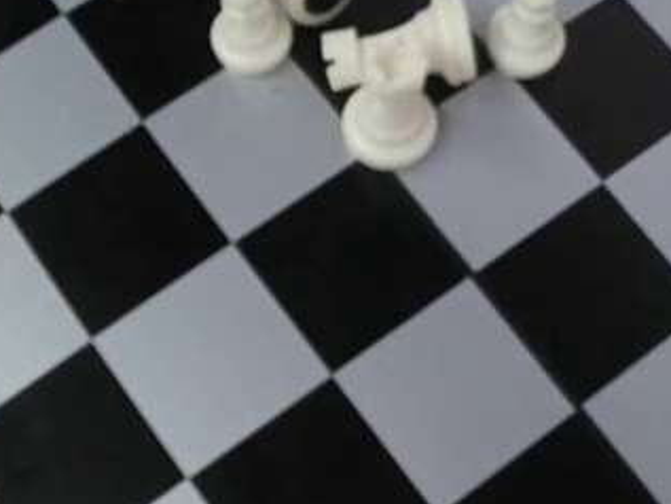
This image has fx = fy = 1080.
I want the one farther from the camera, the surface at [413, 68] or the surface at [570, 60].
The surface at [570, 60].
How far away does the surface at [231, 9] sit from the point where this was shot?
Approximately 19.8 cm.
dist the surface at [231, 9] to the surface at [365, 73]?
It's about 3.1 cm.
